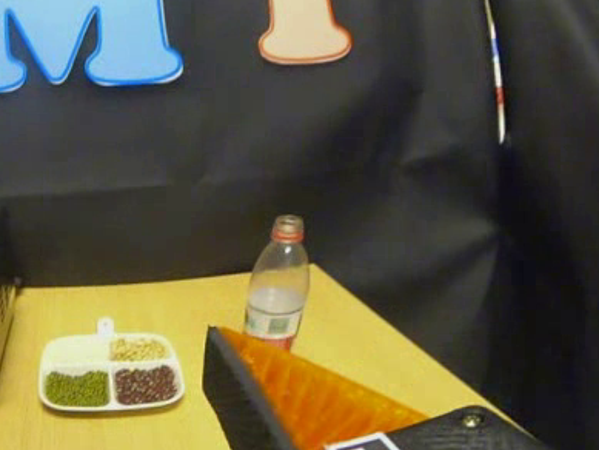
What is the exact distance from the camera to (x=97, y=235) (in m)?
0.675

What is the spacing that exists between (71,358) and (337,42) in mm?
645

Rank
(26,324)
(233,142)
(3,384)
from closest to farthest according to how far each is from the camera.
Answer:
1. (3,384)
2. (26,324)
3. (233,142)

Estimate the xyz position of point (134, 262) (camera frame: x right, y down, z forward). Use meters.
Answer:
(-0.245, 0.068, 0.716)

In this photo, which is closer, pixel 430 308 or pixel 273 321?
pixel 273 321

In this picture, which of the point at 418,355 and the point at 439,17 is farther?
the point at 439,17

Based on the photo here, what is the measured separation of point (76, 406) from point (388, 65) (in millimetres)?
729

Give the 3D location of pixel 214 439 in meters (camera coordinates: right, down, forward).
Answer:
(-0.057, 0.238, 0.442)

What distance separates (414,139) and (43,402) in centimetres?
72.8

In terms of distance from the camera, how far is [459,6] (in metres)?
0.838

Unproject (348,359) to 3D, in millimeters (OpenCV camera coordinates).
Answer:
(74, 185, 593)

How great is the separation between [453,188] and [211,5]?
1.886 ft

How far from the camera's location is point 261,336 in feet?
1.645

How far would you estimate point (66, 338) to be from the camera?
54.5 cm

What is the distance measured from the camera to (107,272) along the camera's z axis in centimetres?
70.3

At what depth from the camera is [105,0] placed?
1.867 ft

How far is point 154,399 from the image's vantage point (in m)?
0.473

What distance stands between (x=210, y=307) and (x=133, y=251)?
0.151m

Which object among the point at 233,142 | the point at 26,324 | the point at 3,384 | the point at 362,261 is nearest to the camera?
the point at 3,384

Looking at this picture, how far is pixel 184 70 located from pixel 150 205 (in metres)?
0.229

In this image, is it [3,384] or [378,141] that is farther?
[378,141]

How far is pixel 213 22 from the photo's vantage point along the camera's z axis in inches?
25.71

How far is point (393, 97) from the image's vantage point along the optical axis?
32.68 inches
